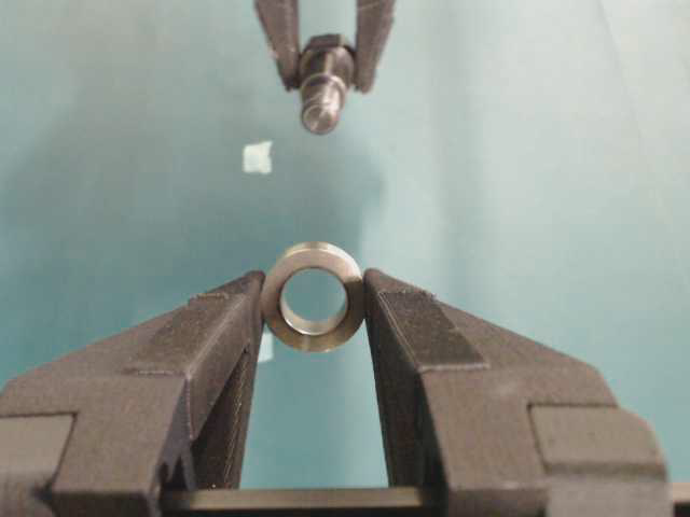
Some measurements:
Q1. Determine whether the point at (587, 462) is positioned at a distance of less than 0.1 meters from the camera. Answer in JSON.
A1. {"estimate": true}

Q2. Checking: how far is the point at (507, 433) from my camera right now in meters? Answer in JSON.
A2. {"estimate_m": 0.070}

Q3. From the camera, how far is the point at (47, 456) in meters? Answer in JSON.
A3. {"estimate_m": 0.067}

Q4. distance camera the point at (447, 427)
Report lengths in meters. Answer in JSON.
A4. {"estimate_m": 0.071}

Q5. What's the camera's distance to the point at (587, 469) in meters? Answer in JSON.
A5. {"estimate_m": 0.065}

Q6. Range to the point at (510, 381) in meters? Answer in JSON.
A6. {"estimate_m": 0.079}

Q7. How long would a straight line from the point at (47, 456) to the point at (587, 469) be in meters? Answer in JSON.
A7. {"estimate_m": 0.052}

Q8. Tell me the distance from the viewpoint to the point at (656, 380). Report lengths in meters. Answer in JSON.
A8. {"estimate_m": 0.228}

